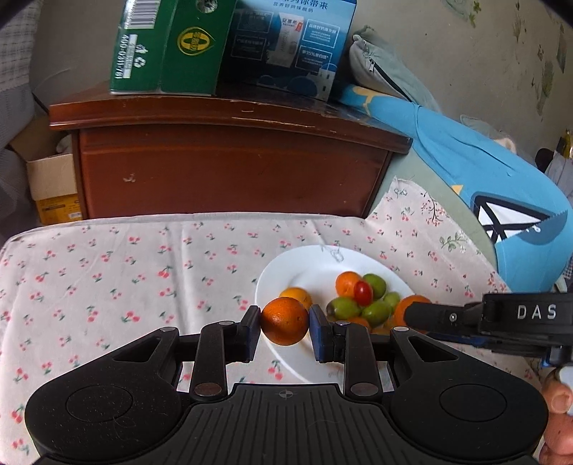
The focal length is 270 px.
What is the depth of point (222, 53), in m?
0.206
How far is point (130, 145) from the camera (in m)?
0.239
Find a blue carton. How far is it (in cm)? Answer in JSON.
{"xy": [281, 44], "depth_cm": 40.8}
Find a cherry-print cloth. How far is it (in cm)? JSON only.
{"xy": [84, 288], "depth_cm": 21.5}
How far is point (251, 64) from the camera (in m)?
0.436
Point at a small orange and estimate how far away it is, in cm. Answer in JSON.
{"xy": [283, 317], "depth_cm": 13.8}
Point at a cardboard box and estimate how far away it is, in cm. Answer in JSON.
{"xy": [170, 44], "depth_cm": 18.1}
